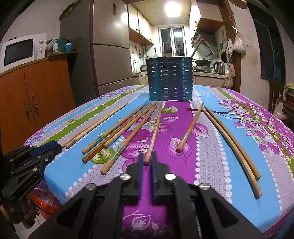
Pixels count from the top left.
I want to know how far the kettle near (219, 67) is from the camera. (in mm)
Looks like 1258 mm.
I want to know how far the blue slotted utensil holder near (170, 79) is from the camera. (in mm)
Looks like 320 mm.
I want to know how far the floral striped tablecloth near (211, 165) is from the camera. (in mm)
Looks like 109 mm.
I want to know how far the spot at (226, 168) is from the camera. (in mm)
Looks like 100 mm.
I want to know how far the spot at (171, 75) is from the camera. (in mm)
Looks like 312 mm.
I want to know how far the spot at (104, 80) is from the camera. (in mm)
Looks like 821 mm.
